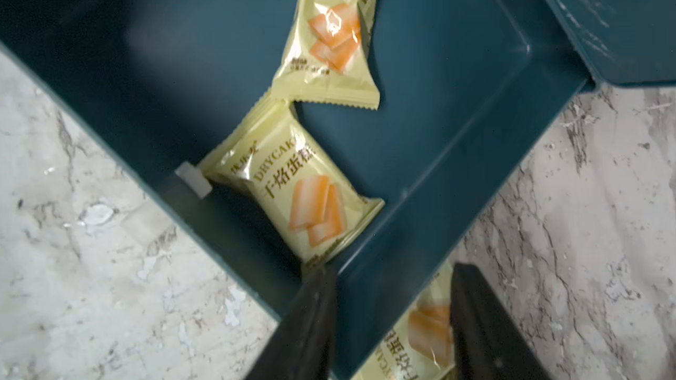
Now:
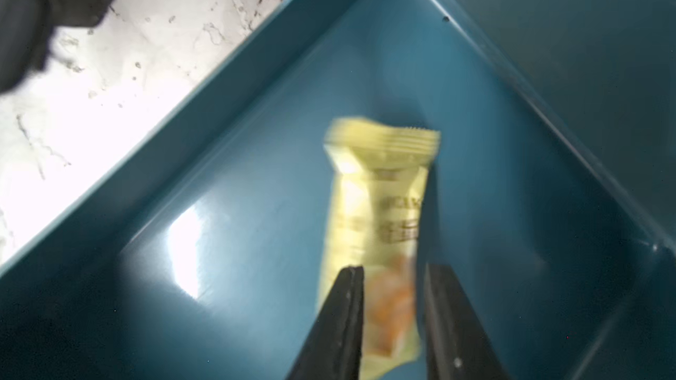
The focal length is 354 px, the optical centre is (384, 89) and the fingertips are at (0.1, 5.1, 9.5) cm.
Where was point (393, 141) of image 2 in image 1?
out of view
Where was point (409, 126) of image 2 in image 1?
out of view
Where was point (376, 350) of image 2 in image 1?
[327, 63]
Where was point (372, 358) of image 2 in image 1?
[323, 66]
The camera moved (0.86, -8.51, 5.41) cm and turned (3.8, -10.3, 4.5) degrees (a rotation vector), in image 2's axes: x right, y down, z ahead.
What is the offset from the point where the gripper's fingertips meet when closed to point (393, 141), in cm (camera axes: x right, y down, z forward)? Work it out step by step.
In image 1: out of view, so can't triangulate
Estimated depth ≈ 13.7 cm
Right of the camera = (x − centre x) × depth / focal length = (393 − 384) × 13.7 / 354 = 0.3 cm
Down from the camera = (y − centre y) × depth / focal length = (141 − 89) × 13.7 / 354 = 2.0 cm
From the fingertips = (right, down, depth) − fingertips = (0.3, 2.0, 13.7) − (0.1, 5.1, 9.5) = (0.2, -3.1, 4.2) cm
Between the fingers? no
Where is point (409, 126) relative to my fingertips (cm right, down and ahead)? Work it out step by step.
In image 1: out of view, so can't triangulate
Estimated depth ≈ 16.0 cm
Right of the camera ≈ 1.2 cm
Down from the camera ≈ 1.5 cm
From the fingertips = (right, down, depth) − fingertips = (1.2, 1.5, 16.0) − (0.1, 5.1, 9.5) = (1.1, -3.6, 6.5) cm
Between the fingers? no
